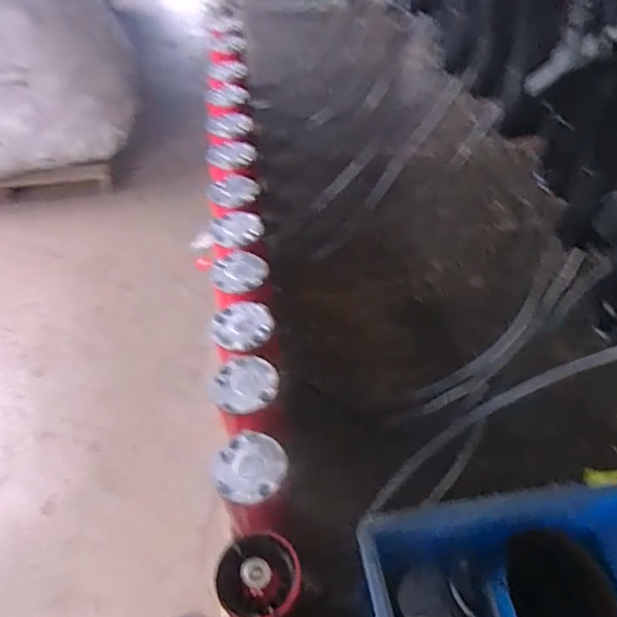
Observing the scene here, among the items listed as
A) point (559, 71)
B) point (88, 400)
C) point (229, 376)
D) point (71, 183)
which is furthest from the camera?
point (71, 183)

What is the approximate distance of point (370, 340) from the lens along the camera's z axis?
0.900 m

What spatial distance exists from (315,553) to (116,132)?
2.187 m

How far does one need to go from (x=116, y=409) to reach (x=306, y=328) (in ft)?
3.678

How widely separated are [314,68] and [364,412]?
3.668 ft

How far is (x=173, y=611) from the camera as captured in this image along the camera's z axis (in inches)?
53.03

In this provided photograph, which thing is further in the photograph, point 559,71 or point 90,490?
point 90,490

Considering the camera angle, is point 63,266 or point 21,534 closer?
point 21,534

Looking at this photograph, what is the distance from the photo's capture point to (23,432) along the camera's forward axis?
5.619 ft

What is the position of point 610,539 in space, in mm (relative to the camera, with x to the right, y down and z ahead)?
(306, 233, 542)

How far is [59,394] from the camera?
5.900 feet

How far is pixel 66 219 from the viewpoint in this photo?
2510 millimetres

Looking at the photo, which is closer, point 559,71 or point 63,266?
point 559,71

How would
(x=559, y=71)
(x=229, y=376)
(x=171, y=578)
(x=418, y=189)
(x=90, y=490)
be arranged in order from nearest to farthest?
1. (x=559, y=71)
2. (x=229, y=376)
3. (x=418, y=189)
4. (x=171, y=578)
5. (x=90, y=490)

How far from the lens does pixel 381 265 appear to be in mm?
1001

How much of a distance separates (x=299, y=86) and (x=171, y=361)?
98.4cm

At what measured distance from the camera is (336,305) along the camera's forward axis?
2.981 ft

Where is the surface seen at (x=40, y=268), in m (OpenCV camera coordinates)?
(-1.110, -0.167, 2.223)

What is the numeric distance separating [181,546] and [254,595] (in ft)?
3.542

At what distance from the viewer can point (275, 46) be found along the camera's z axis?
5.407 feet

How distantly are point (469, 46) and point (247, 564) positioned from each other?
0.699 m

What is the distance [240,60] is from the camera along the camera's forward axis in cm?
125.0

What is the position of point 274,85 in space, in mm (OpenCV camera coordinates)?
(-95, -630, 1513)
